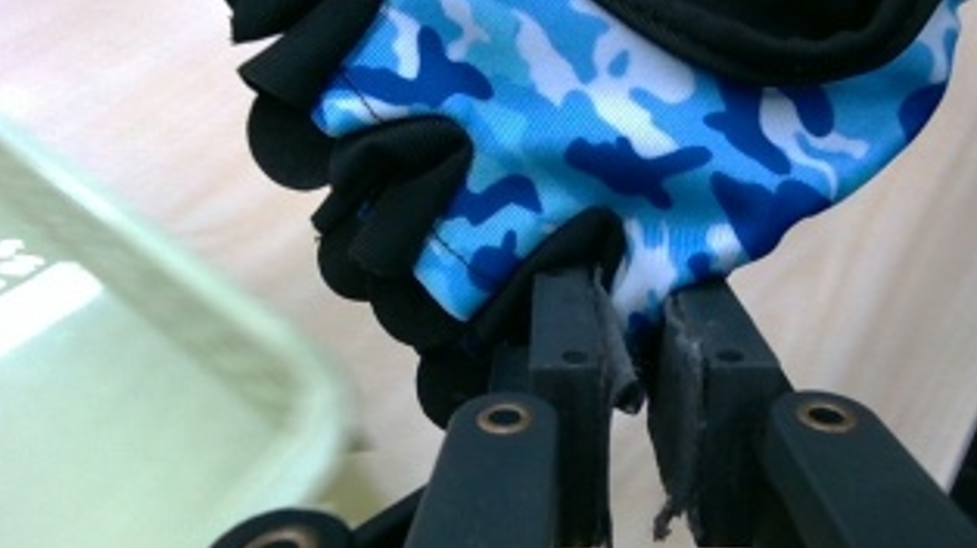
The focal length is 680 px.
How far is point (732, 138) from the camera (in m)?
0.09
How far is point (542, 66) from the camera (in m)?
0.09
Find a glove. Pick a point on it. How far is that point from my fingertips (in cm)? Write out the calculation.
Where the fingertips would meet: at (627, 306), depth ≈ 11.4 cm
Glove: at (598, 76), depth ≈ 8.8 cm
Ahead = object depth − fingertip depth = 8.8 − 11.4 = -2.6 cm
Right of the fingertips ≈ -0.6 cm
Down from the fingertips ≈ -3.2 cm
Total distance = √(ahead² + right² + down²) = √((-2.6)² + (-0.6)² + (-3.2)²) = 4.2 cm
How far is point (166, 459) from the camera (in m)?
0.20
